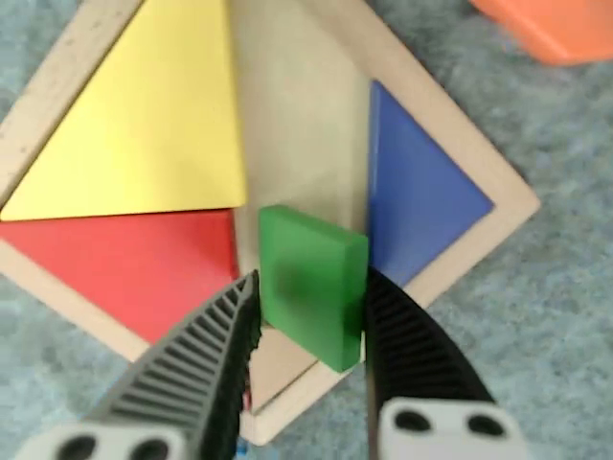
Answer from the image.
Depth to the square wooden tray at x=510, y=205, please. (Unit: metres)
0.116 meters.
Say which is more distant from the camera: pixel x=592, y=368 or pixel x=505, y=30.
Pixel x=592, y=368.
From the square wooden tray at x=510, y=205, how far is pixel x=64, y=241 (metres)?
0.120 meters.
Looking at this photo, what's the depth of pixel x=181, y=135 (metres)?
0.107 meters.
what depth is pixel x=64, y=241 at
(Unit: metres)
0.119 meters.
